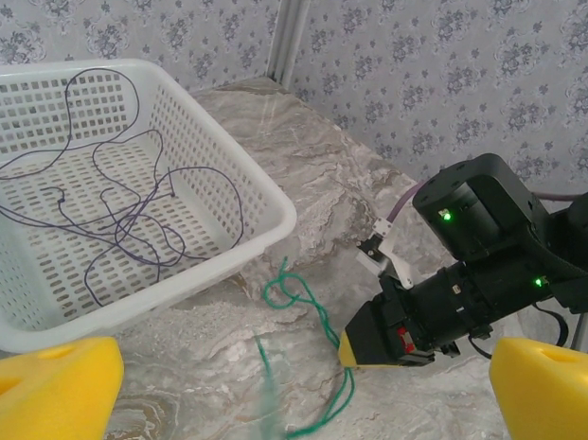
Question: Which is nearest the camera out of pixel <321, 355> and pixel <463, 52>?
Answer: The closer one is pixel <321, 355>.

Question: Which is nearest the camera out of pixel <176, 363> and pixel <491, 73>?
Answer: The closer one is pixel <176, 363>.

Question: Which is nearest the camera out of pixel <155, 38> and pixel <456, 249>?
Answer: The closer one is pixel <456, 249>.

Question: How far is pixel <176, 363> located from pixel <391, 80>? A rough figure will do.
Answer: Close to 60 centimetres.

Question: Camera distance of pixel <391, 80>? A rough figure will do.
Answer: Around 69 centimetres.

Question: Not the pixel distance, the real one: how far is pixel <321, 355> from pixel <456, 249>? A rough figure will do.
Answer: About 19 centimetres apart.

Question: Please estimate how far pixel <155, 38> lies from pixel <491, 73>. A rough figure will do.
Answer: They're about 53 centimetres apart.

